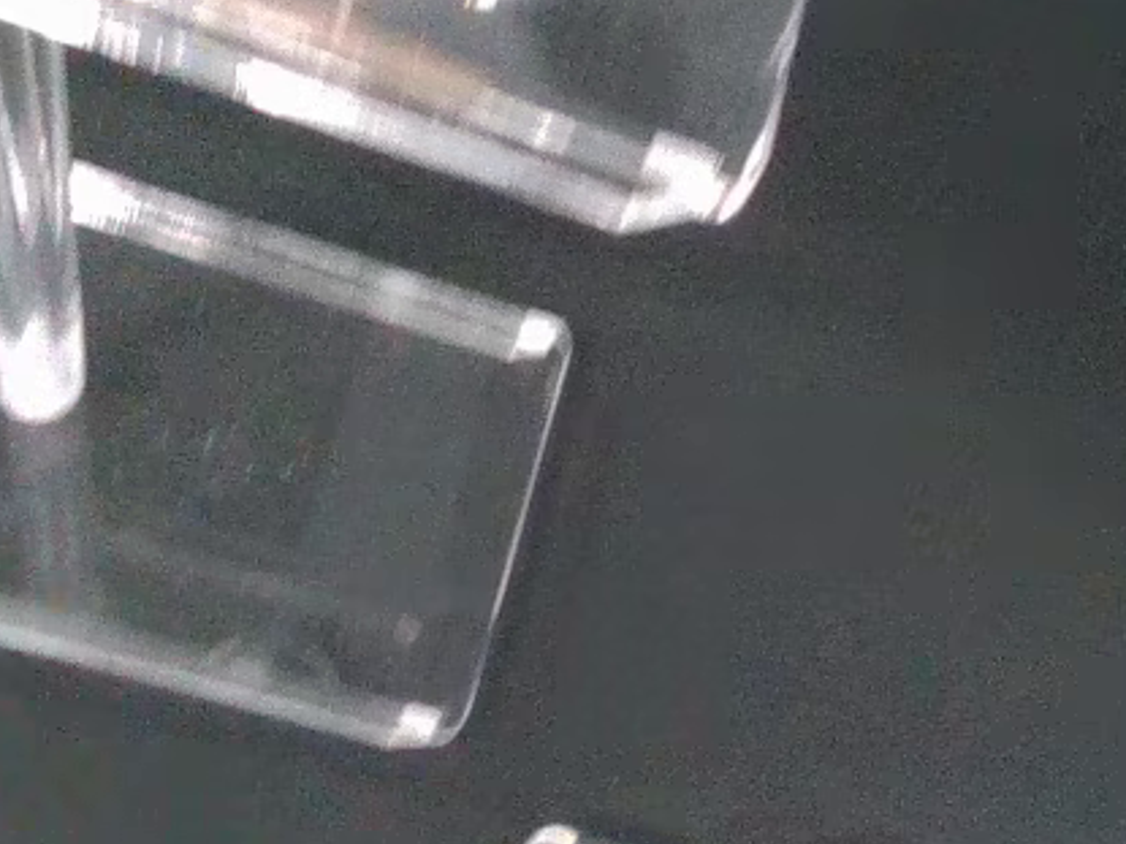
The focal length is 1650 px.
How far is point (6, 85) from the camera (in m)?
0.242
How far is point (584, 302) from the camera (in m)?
0.385
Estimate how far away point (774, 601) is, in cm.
36.5
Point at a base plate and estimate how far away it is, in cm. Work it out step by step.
Position in the image: (269, 522)
Edge pixels: (92, 668), (219, 213)
Size in the image = √((219 - 92)² + (668 - 213)²) = 472 px
True size ≈ 10.3 cm
Distance from the camera = focal length × true size / size in the image = 1650 × 10.3 / 472 = 36.0 cm
